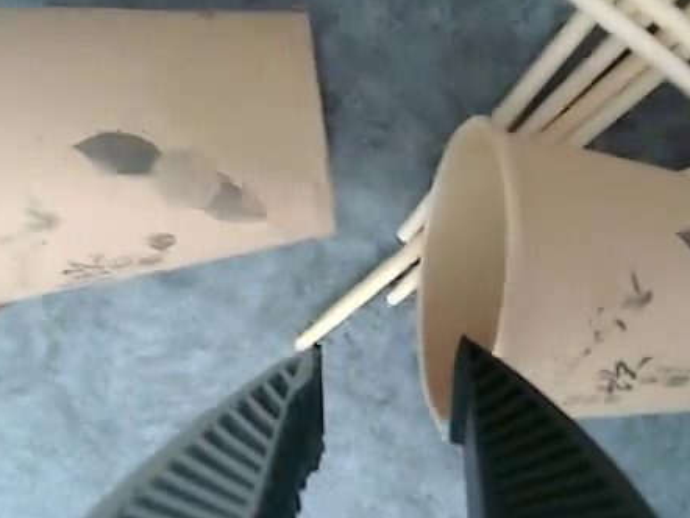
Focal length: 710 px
**Question:** The surface at (317, 275) closer than the surface at (49, 24)?
(A) Yes (B) No
**Answer:** (B)

**Question:** Quick one: depth of the surface at (72, 72)?
(A) 15cm (B) 31cm (C) 3cm (D) 7cm
**Answer:** (A)

**Question:** Compute the depth of the surface at (291, 403) in camera coordinates.
(A) 34cm (B) 20cm (C) 11cm (D) 59cm
**Answer:** (C)

**Question:** Estimate depth: the surface at (92, 387).
(A) 97cm (B) 49cm (C) 24cm
**Answer:** (C)

**Question:** Say which is nearer to the lens: the surface at (55, 237) or the surface at (136, 297).
(A) the surface at (55, 237) (B) the surface at (136, 297)
**Answer:** (A)

**Question:** Next, the distance between the surface at (49, 24) and the surface at (291, 403).
(A) 18cm (B) 10cm (C) 33cm (D) 5cm
**Answer:** (B)

**Question:** If you stretched a string from the surface at (317, 275) straight to the surface at (92, 387), how long would it be?
(A) 9cm (B) 14cm
**Answer:** (A)

